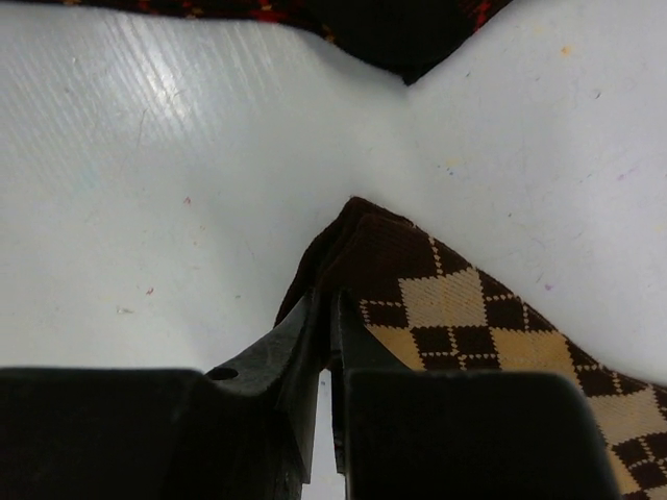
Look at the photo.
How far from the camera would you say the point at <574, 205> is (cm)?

About 17.2 centimeters from the camera.

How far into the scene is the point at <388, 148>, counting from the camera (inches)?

It's roughly 6.3 inches from the lens.

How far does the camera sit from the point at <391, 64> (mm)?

It's about 133 millimeters away.

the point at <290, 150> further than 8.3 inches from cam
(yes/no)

No.

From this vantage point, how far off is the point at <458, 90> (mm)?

The depth is 154 millimeters.

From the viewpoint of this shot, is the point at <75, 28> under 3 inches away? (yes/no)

No.

